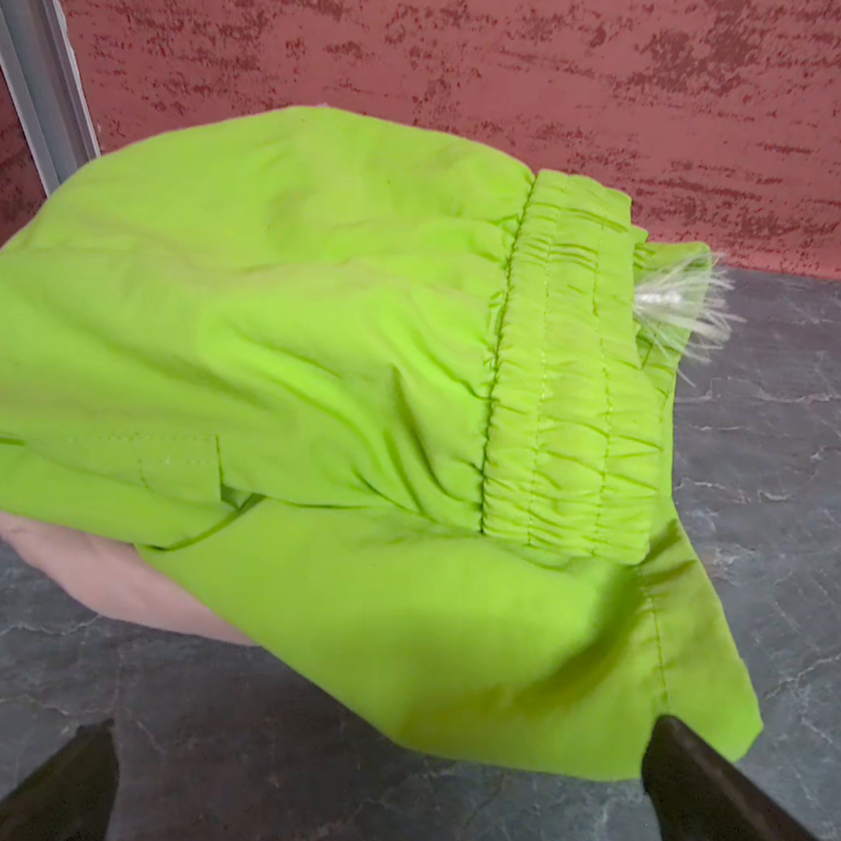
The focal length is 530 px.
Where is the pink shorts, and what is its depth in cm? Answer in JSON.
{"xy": [119, 573], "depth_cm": 16.5}
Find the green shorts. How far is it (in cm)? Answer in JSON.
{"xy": [284, 343], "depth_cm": 15.7}
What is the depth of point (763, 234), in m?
0.404
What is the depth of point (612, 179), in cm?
39.0
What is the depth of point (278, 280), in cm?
16.4
